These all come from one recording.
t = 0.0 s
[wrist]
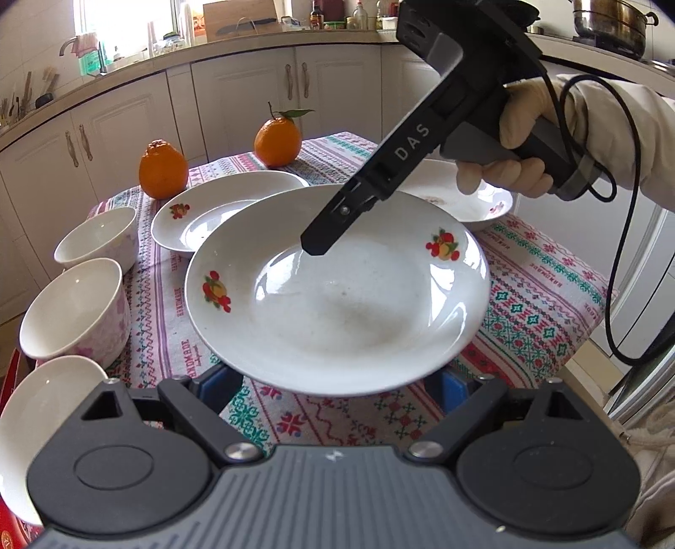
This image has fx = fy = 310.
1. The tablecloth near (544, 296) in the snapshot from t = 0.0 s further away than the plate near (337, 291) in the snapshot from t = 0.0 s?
Yes.
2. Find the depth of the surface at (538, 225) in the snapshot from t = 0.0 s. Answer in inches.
Depth: 30.4 in.
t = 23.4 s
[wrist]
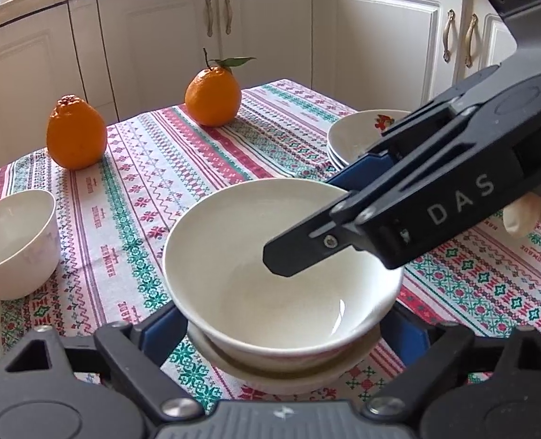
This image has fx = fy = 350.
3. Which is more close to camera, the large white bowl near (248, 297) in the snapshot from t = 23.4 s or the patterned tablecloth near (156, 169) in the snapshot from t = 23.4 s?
The large white bowl is nearer.
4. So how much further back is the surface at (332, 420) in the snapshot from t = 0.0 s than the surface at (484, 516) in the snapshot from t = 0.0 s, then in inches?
Depth difference is 5.2 in.
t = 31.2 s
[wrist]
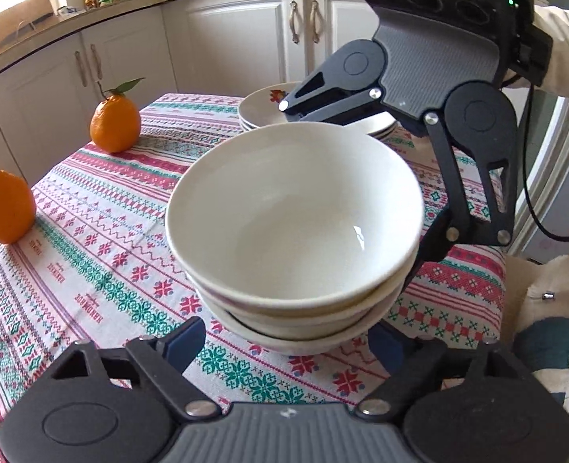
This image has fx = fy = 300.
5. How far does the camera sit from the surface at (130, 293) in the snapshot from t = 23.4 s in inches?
That's 9.8 in.
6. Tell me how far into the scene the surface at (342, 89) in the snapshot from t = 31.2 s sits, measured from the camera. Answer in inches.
6.9 in.
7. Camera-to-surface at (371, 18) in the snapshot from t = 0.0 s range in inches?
About 42.7 in from the camera.
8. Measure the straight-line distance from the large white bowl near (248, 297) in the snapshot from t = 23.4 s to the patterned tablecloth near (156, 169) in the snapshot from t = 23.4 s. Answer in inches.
Approximately 10.3 in.
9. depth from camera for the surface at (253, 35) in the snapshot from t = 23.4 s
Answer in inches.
About 43.7 in.
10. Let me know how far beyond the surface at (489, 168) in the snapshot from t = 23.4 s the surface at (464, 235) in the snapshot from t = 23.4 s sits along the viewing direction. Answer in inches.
Around 8.0 in, I think.
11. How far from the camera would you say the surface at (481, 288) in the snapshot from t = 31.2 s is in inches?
The camera is 7.0 in from the surface at (481, 288) in the snapshot from t = 31.2 s.
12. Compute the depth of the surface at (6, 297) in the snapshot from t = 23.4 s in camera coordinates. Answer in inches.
The camera is 8.5 in from the surface at (6, 297) in the snapshot from t = 23.4 s.
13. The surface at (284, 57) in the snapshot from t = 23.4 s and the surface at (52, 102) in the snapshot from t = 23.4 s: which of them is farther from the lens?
The surface at (284, 57) in the snapshot from t = 23.4 s is the farther one.
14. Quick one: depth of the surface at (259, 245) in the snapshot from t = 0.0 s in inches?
Maybe 8.5 in.
